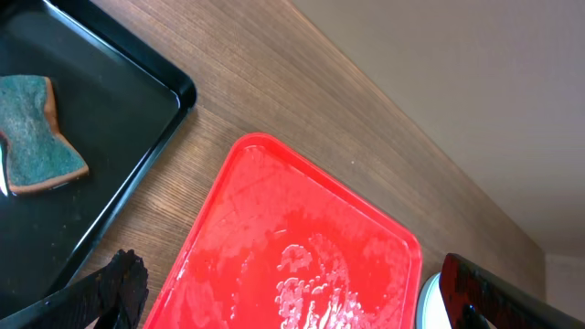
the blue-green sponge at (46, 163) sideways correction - 20 cm to the left
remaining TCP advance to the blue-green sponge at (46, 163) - 15 cm
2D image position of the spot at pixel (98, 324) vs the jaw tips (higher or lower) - lower
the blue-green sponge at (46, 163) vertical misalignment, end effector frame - 3 cm down
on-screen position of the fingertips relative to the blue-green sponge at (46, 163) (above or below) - below
